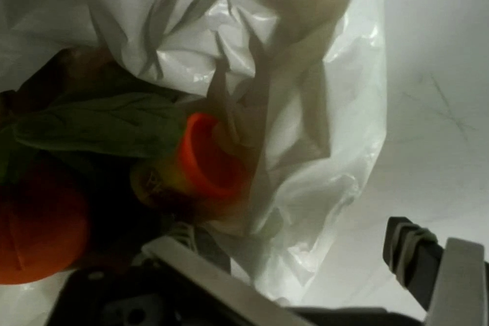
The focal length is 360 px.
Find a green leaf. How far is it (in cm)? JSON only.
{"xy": [99, 125], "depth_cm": 17.5}
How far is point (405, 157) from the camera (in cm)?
18.0
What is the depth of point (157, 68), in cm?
19.7
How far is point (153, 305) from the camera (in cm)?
11.0
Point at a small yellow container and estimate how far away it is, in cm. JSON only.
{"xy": [157, 181], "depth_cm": 20.0}
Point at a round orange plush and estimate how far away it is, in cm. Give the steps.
Location: (5, 225)
Opposite edges: (5, 284), (13, 184)
Size in the image = √((13 − 5)² + (284 − 184)²) = 100 px
Physical size ≈ 5.0 cm
Depth = focal length × physical size ÷ size in the image = 360 × 5.0 ÷ 100 = 18.0 cm
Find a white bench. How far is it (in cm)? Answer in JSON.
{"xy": [455, 122], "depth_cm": 17.0}
